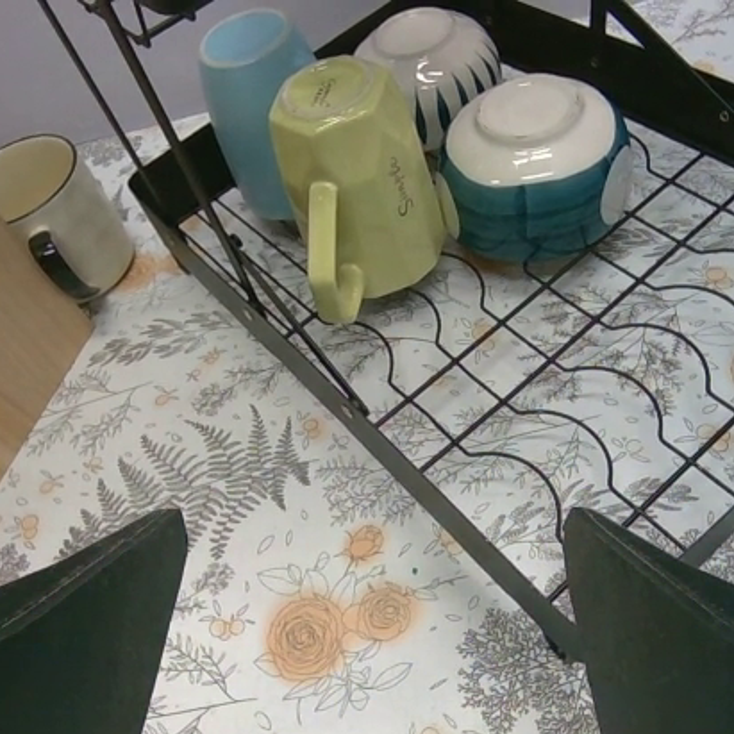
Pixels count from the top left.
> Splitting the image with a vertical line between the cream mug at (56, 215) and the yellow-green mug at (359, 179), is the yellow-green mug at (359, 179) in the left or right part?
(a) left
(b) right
(b)
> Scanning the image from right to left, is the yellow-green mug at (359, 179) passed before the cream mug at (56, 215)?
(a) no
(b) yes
(b)
